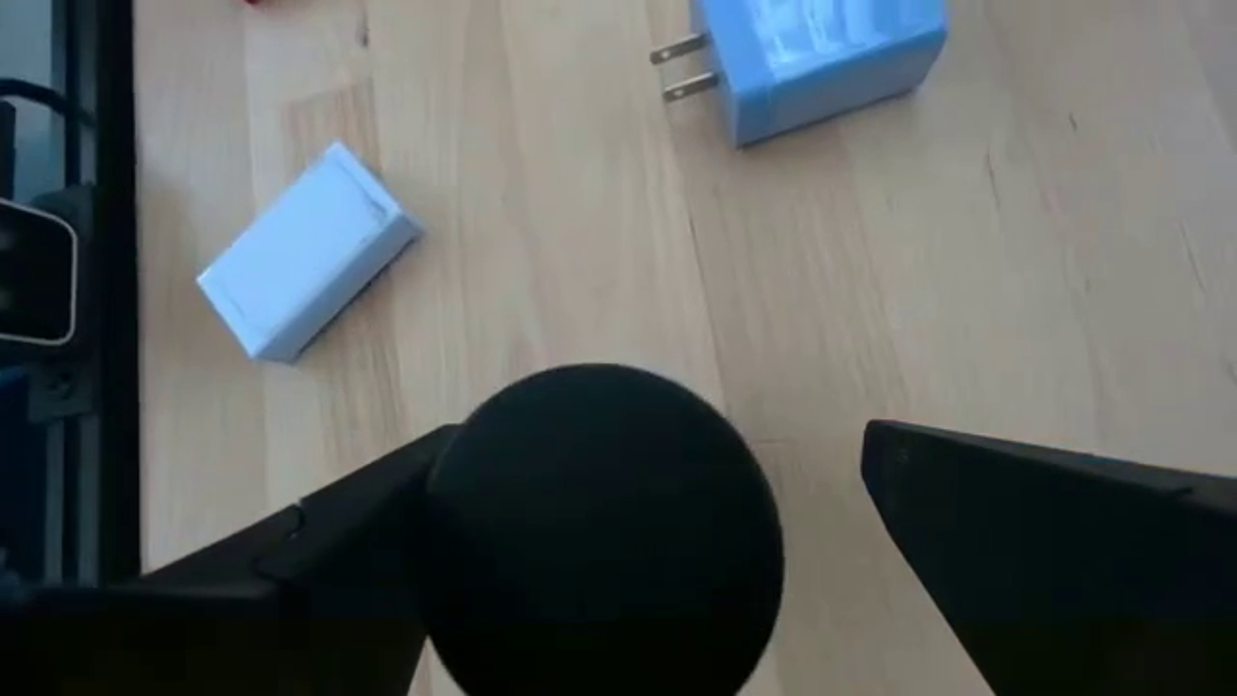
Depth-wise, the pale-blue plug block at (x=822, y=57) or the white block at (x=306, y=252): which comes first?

pale-blue plug block

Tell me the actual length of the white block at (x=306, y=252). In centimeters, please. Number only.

6.2

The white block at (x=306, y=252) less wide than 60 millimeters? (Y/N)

Y

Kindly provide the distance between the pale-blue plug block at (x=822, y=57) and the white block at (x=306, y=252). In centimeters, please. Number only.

15.1

